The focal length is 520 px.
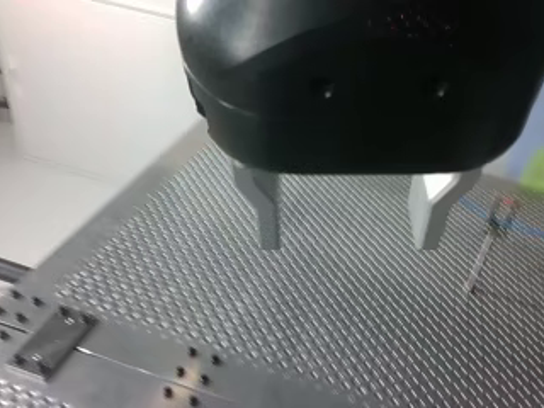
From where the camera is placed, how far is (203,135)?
109.4 centimetres

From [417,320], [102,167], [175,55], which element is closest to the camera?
[417,320]

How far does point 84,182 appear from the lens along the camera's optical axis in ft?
6.927

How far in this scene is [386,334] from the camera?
0.687 metres

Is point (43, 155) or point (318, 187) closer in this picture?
point (318, 187)

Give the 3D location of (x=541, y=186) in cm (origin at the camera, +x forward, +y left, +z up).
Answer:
(108.0, -58.0, 3.9)

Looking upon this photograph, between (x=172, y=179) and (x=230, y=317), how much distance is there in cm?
34.4

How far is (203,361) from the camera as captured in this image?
2.042 ft

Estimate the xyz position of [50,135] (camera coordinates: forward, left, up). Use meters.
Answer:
(2.075, 0.852, 0.264)

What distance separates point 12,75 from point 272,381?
1.792m

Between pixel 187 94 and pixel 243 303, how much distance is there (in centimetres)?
120.3

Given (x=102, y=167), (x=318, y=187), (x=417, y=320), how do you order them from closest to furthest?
(x=417, y=320), (x=318, y=187), (x=102, y=167)

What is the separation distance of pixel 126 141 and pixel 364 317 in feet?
4.880

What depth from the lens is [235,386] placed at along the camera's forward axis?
1.962 ft

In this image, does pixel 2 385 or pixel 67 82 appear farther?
pixel 67 82

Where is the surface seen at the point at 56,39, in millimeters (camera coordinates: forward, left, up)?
(1830, 724, 554)

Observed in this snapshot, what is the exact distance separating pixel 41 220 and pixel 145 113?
0.532 m

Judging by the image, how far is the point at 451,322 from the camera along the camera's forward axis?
28.20 inches

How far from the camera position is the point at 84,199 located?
2027 mm

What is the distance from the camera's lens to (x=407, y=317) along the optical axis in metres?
0.716

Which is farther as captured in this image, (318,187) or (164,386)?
(318,187)

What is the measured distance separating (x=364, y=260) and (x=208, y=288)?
0.252 m

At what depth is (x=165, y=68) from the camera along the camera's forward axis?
1.752m
